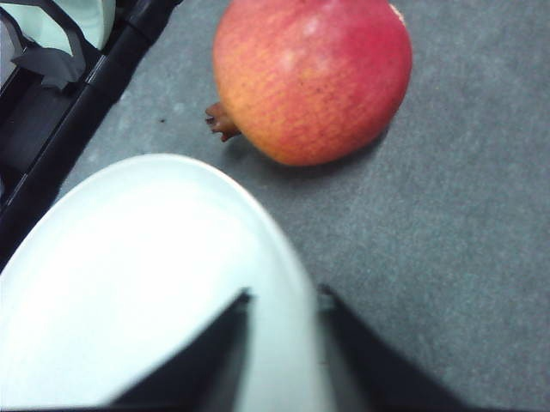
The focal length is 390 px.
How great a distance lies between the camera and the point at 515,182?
0.153 m

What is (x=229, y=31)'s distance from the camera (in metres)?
0.148

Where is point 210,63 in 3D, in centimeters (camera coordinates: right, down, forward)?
(-5.0, -9.3, 25.6)

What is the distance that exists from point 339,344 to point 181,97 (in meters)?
0.211

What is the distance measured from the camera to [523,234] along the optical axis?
14.5 cm

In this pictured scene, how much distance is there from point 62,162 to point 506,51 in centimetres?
27.0

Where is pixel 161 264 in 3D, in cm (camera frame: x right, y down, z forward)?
(-6.3, 3.0, 19.8)

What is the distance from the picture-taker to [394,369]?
0.081 meters

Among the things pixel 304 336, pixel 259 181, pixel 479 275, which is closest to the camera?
pixel 304 336

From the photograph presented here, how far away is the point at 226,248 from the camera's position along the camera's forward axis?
18.0cm

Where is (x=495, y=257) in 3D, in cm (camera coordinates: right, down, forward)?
(7.8, 1.9, 14.6)

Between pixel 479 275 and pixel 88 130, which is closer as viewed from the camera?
pixel 479 275

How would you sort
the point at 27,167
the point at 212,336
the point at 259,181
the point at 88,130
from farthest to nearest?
the point at 88,130 > the point at 27,167 > the point at 259,181 > the point at 212,336

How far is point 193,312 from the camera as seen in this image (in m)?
0.183

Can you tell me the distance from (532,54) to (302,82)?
109 millimetres

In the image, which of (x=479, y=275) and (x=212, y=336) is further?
(x=479, y=275)

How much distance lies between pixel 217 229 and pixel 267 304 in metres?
0.048

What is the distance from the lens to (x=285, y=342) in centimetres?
12.7

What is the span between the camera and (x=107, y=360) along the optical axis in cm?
19.5

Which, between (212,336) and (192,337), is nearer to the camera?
(212,336)

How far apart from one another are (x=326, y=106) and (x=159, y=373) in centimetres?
10.0

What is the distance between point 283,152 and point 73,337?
154 mm

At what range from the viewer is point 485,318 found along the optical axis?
0.140m
